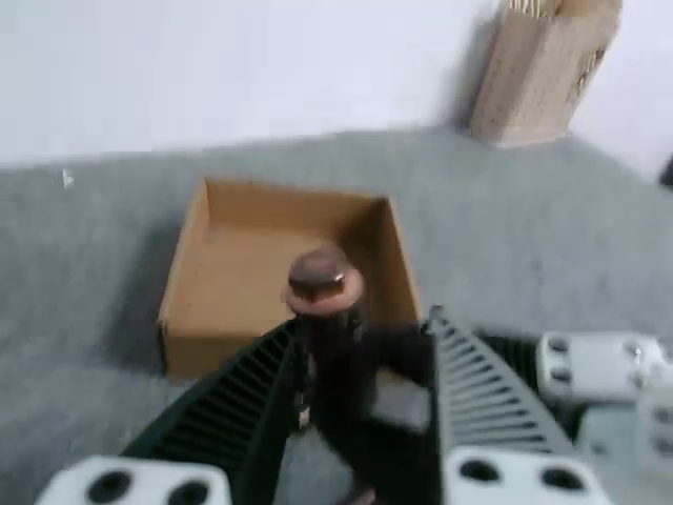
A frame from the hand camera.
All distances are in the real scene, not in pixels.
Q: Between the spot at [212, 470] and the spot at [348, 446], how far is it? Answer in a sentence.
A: The real-world distance between the spot at [348, 446] and the spot at [212, 470] is approximately 6.2 cm.
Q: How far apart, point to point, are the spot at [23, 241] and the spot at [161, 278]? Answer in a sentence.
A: The spot at [23, 241] and the spot at [161, 278] are 10.7 cm apart.
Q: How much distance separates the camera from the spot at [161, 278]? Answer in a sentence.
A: From the viewpoint of this photo, the spot at [161, 278] is 34.6 cm away.
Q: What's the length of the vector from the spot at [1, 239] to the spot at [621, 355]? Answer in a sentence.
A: From the spot at [1, 239] to the spot at [621, 355] it is 39.3 cm.
